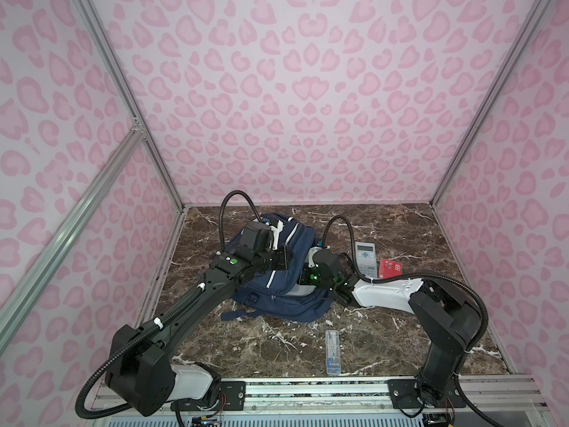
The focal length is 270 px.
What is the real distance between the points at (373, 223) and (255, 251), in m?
0.686
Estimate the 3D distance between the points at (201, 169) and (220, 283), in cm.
73.3
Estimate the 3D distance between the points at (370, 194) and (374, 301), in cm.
72.1
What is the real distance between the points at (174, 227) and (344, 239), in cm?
76.1
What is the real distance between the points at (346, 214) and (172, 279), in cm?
75.6
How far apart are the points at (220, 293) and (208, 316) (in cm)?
42.6
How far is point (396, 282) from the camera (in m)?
0.569
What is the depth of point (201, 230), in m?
1.138
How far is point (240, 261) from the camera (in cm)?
58.1
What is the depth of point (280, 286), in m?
0.790
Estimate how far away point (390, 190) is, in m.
1.227
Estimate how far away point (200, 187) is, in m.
1.199
